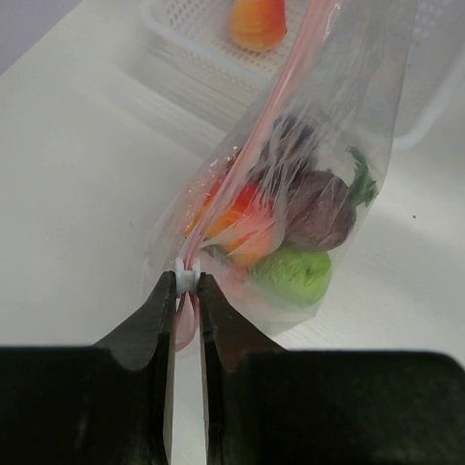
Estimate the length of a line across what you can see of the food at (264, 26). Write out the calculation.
Actual span ≈ 7.2 cm
Edges: (229, 26), (285, 26)
Span in pixels = 285 − 229 = 56 px
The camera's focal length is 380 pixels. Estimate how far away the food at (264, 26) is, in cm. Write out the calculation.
Distance = focal length × actual span / span in pixels = 380 × 7.2 / 56 = 48.9 cm
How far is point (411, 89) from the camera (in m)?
0.446
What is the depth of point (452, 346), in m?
0.394
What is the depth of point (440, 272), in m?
0.419
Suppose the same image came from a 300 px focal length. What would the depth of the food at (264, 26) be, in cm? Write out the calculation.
Distance = focal length × actual span / span in pixels = 300 × 7.2 / 56 = 38.6 cm
